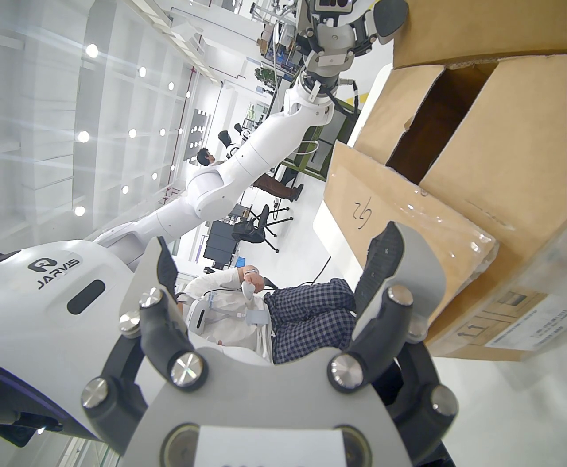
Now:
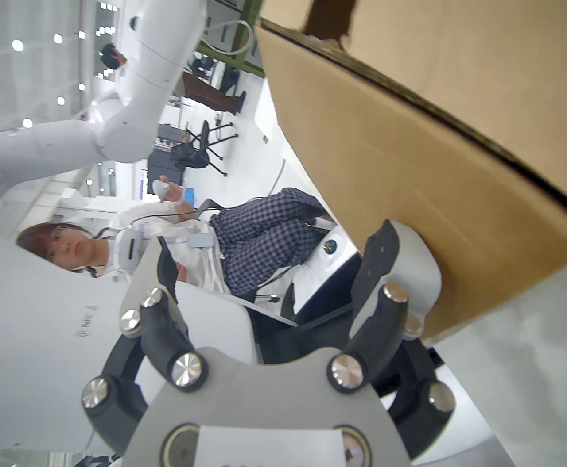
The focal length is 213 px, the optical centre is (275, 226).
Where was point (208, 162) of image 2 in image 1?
[264, 239]
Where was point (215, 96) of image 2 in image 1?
[277, 186]
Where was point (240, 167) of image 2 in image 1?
[292, 246]
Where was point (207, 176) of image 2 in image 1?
[260, 250]
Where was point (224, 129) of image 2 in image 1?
[281, 212]
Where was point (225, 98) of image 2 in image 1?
[285, 189]
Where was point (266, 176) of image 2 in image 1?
[314, 258]
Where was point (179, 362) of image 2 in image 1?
on the gripper
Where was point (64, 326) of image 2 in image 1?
hidden
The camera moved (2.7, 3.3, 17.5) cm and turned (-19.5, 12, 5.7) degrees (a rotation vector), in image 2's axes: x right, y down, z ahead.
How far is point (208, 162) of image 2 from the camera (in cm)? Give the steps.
Match in image 1: (264, 239)
Lens distortion: small
With the camera's turn undone = (264, 239) rotated by (19.5, -12, -5.7) degrees = (214, 167)
Parallax in x = 214 - 208 = 6 px, too small to triangulate
Estimated depth ≈ 297.4 cm
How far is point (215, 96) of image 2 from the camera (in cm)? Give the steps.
Match in image 1: (277, 186)
Lens distortion: small
With the camera's turn undone = (277, 186) rotated by (19.5, -12, -5.7) degrees = (220, 103)
Parallax in y = 103 - 96 = 7 px, too small to triangulate
Estimated depth ≈ 255.2 cm
